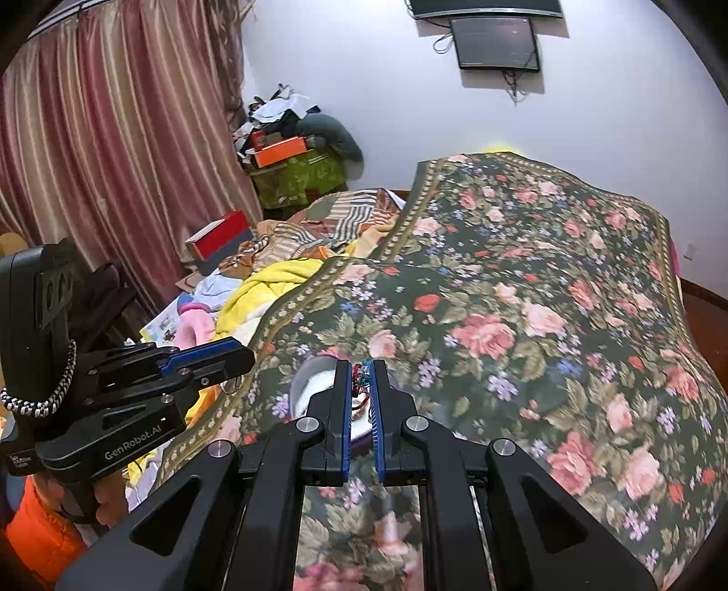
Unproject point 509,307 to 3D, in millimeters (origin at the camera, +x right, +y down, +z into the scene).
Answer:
(170, 7, 275)

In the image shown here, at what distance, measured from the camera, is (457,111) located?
3.693 feet

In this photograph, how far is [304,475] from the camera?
0.213 feet

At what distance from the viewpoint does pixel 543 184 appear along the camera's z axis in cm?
56.6

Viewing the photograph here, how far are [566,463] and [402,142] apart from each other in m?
1.64

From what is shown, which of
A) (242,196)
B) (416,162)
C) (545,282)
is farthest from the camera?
(242,196)

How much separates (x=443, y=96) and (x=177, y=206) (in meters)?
1.64

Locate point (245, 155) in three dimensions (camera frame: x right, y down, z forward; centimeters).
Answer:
(-68.2, -90.7, 149.6)

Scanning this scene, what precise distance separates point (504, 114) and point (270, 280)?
1327 mm

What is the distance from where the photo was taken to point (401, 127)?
4.423 feet

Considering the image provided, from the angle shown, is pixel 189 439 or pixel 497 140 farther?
pixel 497 140

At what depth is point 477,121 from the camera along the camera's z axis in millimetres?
1105

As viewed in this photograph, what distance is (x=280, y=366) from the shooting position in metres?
0.31

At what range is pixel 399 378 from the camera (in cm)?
26.7

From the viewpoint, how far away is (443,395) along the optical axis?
0.775ft

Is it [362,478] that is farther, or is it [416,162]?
[416,162]

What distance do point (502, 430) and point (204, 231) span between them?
124.1 cm

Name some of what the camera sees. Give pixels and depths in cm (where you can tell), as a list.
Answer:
- floral bedspread (523, 318): 26.1 cm
- tin (310, 380): 26.0 cm
- curtain (114, 159)
